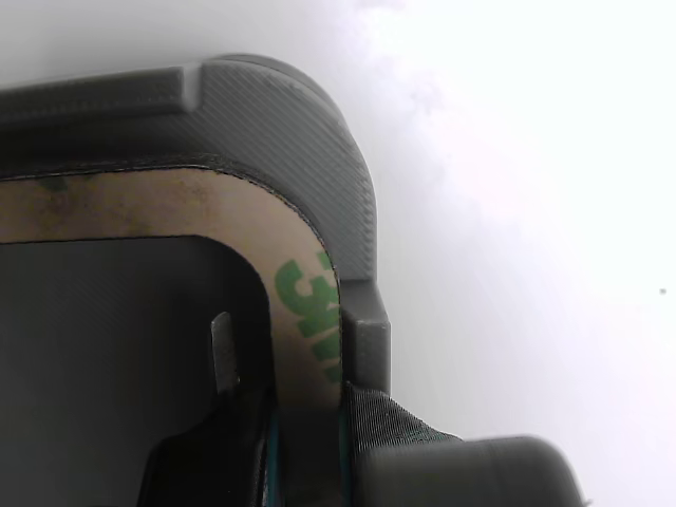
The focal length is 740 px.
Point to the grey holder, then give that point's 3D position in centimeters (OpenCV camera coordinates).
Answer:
(318, 127), at (-0.6, -2.7, 13.4)

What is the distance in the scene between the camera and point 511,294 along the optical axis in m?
0.204

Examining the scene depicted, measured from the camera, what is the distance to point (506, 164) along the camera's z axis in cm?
19.2

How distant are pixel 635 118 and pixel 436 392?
100 mm

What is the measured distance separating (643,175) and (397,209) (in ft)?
0.246

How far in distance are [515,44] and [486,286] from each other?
0.224 ft

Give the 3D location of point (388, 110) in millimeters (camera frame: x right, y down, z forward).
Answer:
(10, -41, 184)

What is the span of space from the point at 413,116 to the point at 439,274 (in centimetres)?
4.4

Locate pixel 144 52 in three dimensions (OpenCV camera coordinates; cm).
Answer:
(-5.3, -5.6, 17.2)

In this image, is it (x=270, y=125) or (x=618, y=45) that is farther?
(x=618, y=45)

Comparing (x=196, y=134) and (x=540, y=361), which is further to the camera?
(x=540, y=361)

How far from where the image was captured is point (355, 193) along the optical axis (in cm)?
13.8

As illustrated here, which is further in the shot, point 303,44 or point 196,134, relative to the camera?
point 303,44

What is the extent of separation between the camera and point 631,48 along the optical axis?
0.604ft

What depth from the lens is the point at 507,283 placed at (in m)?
0.203

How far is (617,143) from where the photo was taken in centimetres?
19.3

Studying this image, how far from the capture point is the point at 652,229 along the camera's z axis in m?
0.203

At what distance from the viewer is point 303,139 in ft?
0.438
